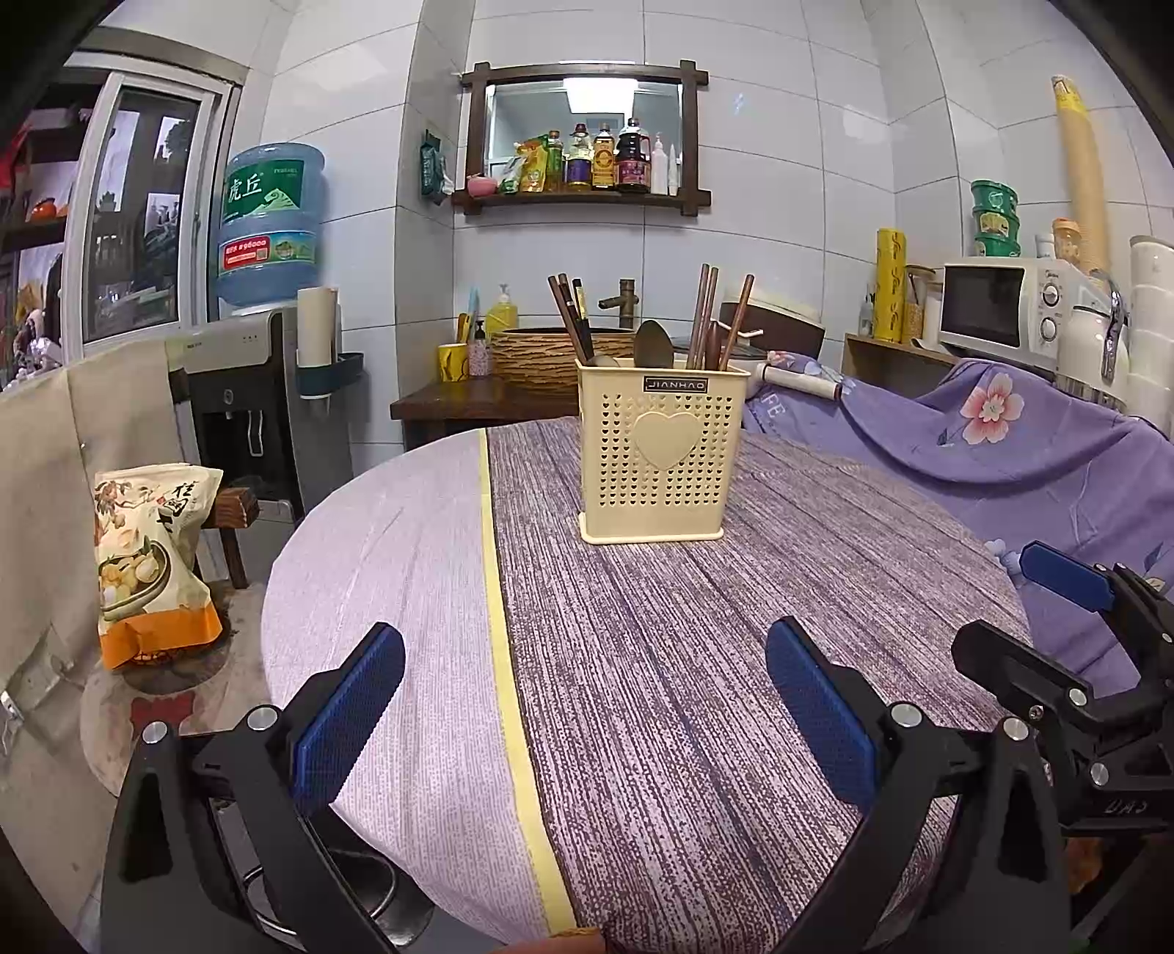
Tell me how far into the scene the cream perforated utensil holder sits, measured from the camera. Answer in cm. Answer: 35.7 cm.
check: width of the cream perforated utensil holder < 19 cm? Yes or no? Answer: Yes.
